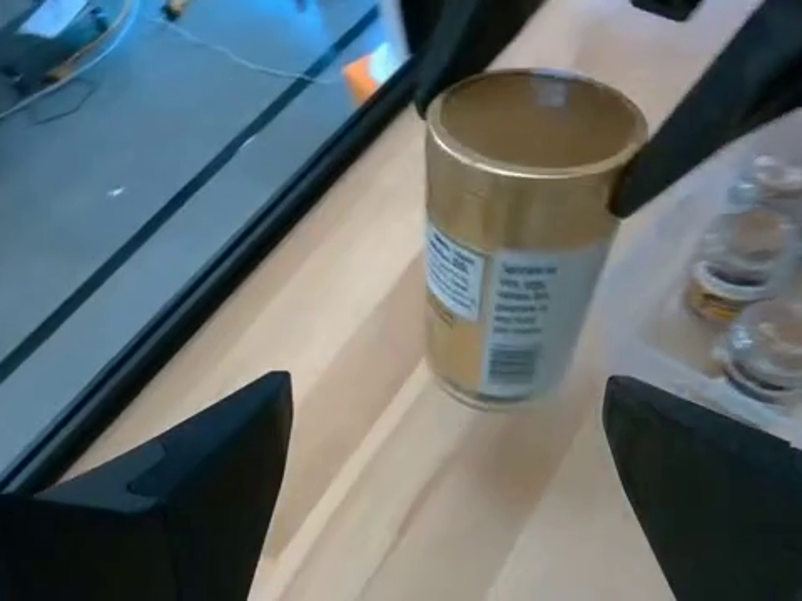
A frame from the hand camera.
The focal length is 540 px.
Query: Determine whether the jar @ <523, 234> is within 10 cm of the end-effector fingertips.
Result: Yes
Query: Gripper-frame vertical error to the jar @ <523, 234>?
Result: 2.5 cm up
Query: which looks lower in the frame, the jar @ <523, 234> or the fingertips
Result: The fingertips
